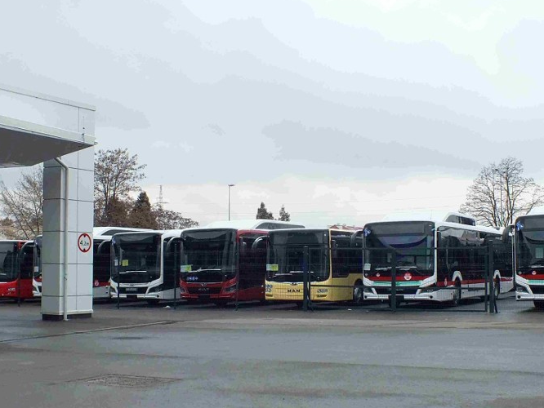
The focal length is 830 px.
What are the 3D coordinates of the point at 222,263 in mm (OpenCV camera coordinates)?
(-1804, 2193, 30257)

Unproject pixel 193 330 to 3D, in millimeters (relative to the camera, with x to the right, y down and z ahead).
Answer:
(-1864, 2985, 19588)

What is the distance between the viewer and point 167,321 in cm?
2267

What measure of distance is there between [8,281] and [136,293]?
283 inches

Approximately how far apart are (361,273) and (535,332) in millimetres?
12651

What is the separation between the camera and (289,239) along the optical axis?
95.8 feet

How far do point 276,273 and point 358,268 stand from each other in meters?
2.90

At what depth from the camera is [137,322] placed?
73.1ft

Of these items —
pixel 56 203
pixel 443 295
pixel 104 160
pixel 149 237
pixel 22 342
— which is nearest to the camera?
pixel 22 342

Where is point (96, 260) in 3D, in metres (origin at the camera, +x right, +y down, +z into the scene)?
(-7.13, 2.31, 33.79)

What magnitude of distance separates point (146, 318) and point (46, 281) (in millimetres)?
3088

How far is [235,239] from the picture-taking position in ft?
99.0

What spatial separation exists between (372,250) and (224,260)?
6.04 meters

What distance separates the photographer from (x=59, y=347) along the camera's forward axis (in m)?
15.9

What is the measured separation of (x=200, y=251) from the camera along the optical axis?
100ft

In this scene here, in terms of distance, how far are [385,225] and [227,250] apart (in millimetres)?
6235

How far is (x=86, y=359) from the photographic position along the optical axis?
13.7 m

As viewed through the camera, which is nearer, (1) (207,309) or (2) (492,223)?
(1) (207,309)

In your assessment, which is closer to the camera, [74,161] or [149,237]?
[74,161]

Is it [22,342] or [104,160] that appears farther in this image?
[104,160]

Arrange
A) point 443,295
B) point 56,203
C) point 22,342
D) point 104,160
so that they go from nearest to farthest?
1. point 22,342
2. point 56,203
3. point 443,295
4. point 104,160

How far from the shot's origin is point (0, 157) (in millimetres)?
20617

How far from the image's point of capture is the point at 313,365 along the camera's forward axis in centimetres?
1236
